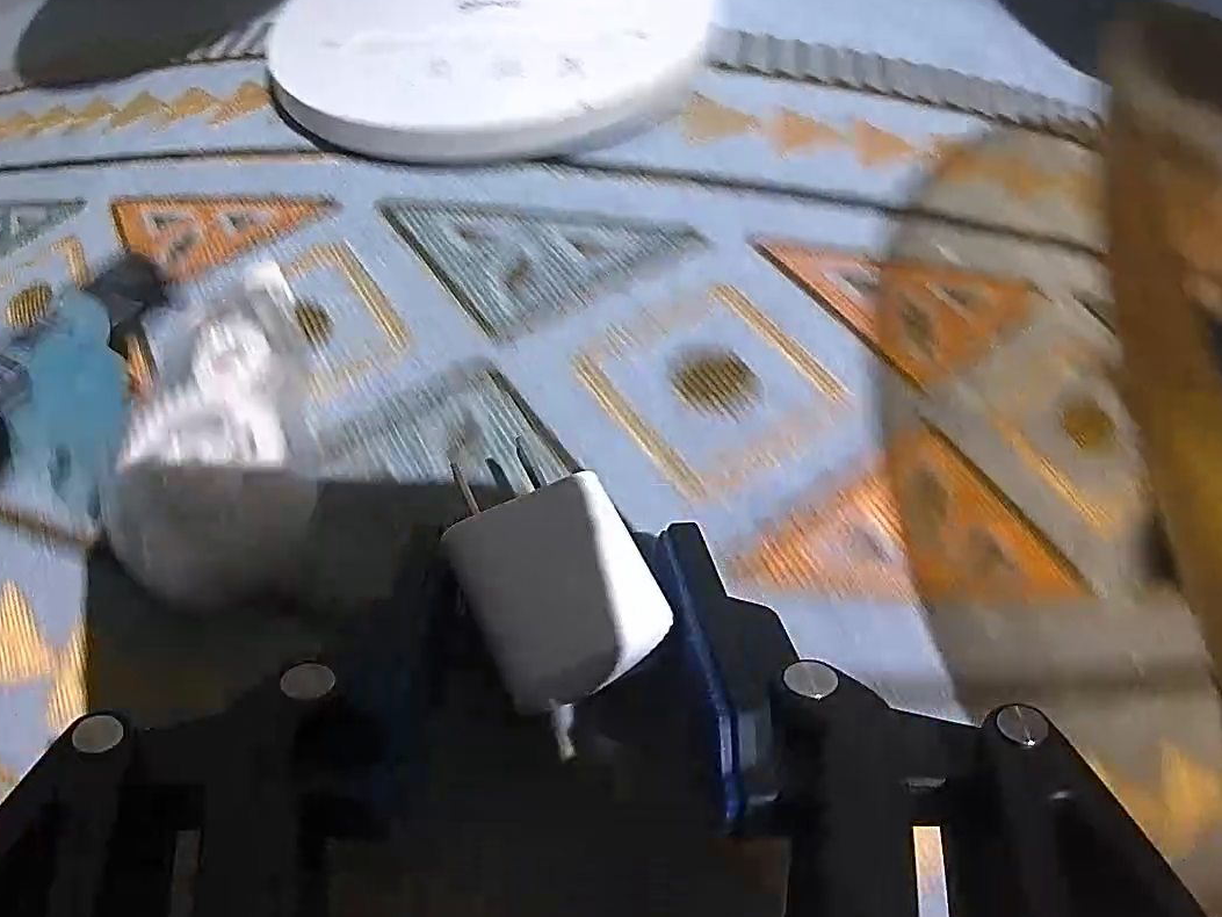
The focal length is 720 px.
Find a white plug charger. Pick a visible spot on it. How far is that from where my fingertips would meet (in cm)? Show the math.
Where the fingertips would meet: at (552, 557), depth ≈ 12.9 cm
White plug charger: at (558, 591), depth ≈ 9.9 cm
Ahead = object depth − fingertip depth = 9.9 − 12.9 = -3.0 cm
Right of the fingertips ≈ 0.1 cm
Down from the fingertips ≈ -0.4 cm
Distance = √(ahead² + right² + down²) = √((-3.0)² + 0.1² + (-0.4)²) = 3.0 cm
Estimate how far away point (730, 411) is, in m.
0.147
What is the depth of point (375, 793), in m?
0.063
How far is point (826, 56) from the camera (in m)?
0.223
